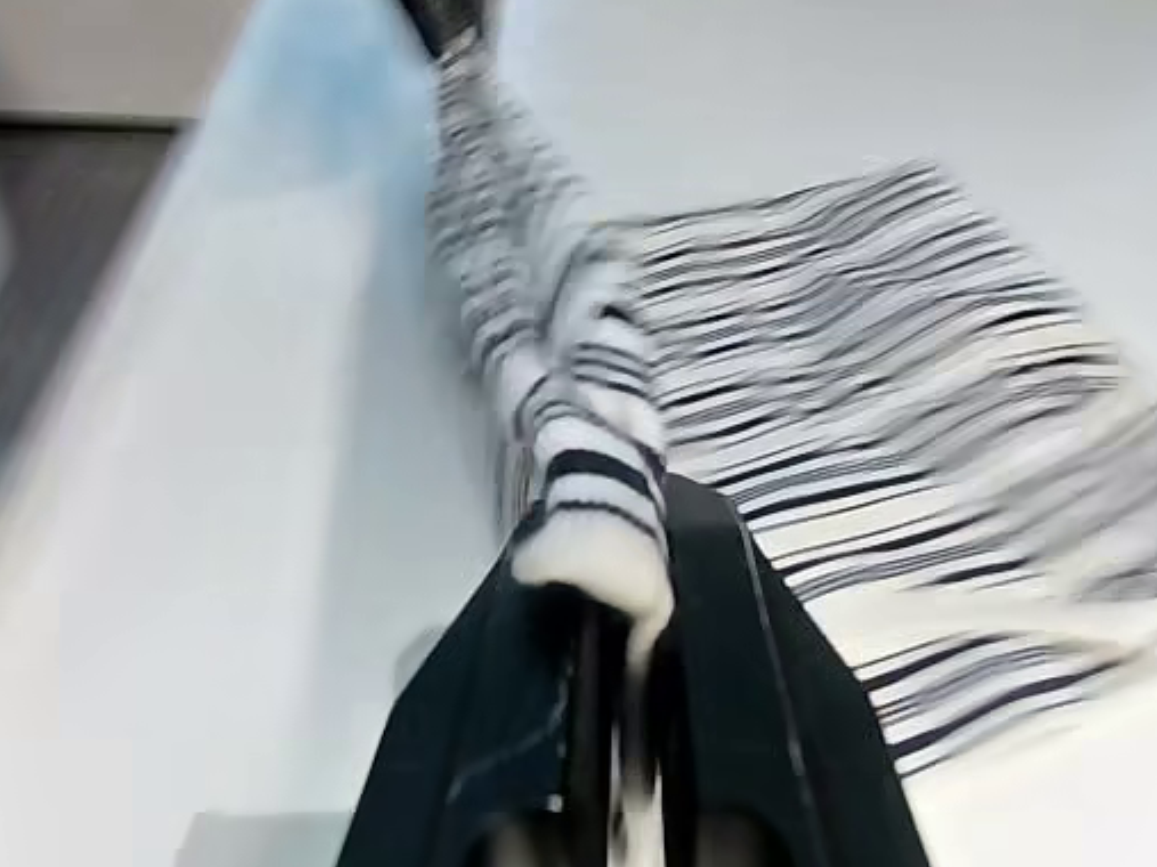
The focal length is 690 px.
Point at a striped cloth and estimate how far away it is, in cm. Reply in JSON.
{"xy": [991, 512], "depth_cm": 23.0}
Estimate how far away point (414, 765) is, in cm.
5.8
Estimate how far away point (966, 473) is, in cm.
23.9
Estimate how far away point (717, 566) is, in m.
0.069
